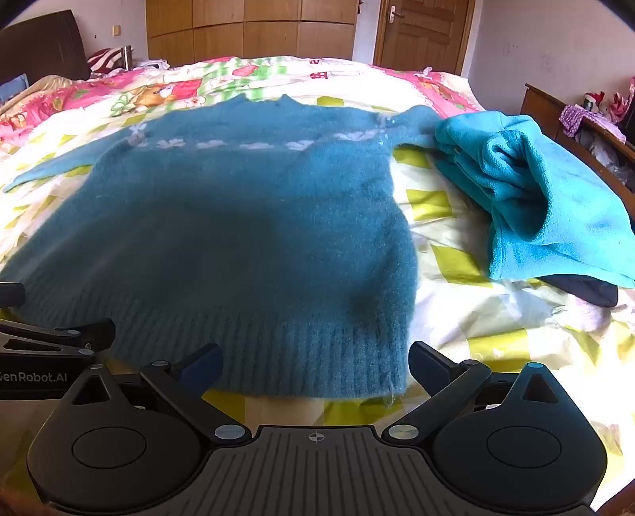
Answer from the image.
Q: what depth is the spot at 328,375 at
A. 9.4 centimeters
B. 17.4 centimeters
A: B. 17.4 centimeters
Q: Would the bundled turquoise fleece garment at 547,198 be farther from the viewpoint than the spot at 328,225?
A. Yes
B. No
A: B. No
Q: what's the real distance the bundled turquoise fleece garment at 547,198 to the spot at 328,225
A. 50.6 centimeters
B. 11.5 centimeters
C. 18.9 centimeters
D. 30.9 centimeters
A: C. 18.9 centimeters
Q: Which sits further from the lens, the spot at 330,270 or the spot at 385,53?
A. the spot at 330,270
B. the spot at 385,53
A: B. the spot at 385,53
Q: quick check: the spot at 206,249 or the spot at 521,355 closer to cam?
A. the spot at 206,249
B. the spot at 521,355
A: B. the spot at 521,355
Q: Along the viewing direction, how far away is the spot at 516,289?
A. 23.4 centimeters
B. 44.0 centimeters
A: A. 23.4 centimeters
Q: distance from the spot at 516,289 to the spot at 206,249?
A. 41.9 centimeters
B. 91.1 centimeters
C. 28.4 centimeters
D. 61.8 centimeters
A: C. 28.4 centimeters
